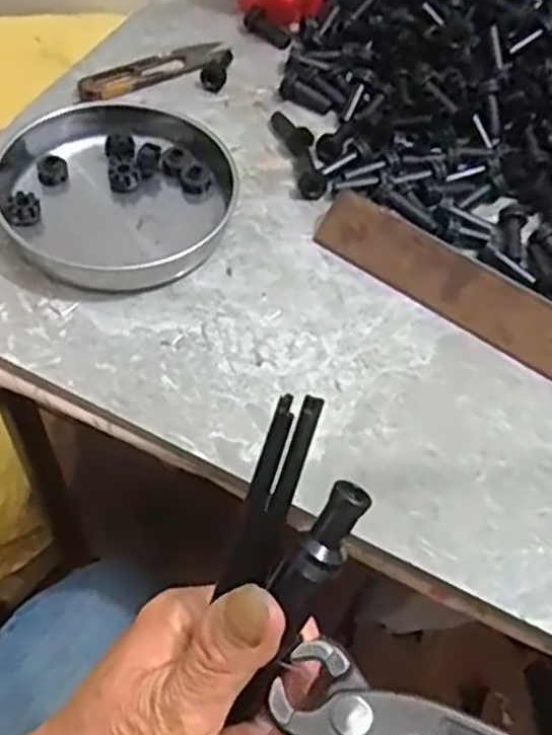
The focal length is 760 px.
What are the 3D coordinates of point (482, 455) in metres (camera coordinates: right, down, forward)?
(0.109, 0.047, 0.399)

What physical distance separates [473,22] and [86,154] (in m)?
0.301

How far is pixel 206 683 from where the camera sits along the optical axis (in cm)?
23.3

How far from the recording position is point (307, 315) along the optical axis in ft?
1.452

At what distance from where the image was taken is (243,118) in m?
0.545

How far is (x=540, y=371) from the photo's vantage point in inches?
17.14

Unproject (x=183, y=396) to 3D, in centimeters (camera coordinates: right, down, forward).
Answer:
(-5.0, 1.6, 40.8)

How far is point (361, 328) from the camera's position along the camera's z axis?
0.441 m

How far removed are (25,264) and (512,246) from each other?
0.972 ft

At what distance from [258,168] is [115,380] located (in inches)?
7.65

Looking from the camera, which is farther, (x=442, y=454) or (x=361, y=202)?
(x=361, y=202)

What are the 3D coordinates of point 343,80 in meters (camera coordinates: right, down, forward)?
(0.049, -0.207, 0.555)

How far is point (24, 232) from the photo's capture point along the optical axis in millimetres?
459

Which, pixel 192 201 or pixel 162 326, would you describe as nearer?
pixel 162 326

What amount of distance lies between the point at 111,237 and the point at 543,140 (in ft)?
0.997

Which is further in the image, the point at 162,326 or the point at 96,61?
the point at 96,61

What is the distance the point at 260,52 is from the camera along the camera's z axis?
1.962 ft

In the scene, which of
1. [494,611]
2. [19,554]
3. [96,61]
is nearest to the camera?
[494,611]

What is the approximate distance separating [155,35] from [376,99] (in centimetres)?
18.5

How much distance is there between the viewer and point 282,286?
0.456m

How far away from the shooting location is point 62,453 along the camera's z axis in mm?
969

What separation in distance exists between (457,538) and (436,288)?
0.506 feet

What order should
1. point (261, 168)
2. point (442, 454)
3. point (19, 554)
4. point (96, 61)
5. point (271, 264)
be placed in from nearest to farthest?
point (442, 454) → point (271, 264) → point (261, 168) → point (96, 61) → point (19, 554)
